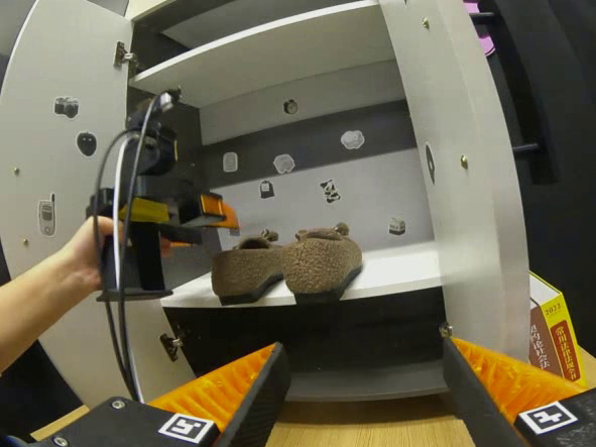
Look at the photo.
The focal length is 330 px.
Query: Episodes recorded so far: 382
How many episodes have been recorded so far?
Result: 382 episodes
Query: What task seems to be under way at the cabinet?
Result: Handling shoes on a shelf
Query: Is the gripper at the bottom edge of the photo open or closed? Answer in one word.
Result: Open
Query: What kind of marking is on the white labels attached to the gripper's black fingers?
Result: Black-and-white square marker pattern
Query: Next, the distance between the book at <553, 327> and the shelf at <394, 274>. Round it.
Result: My estimate is 11in.
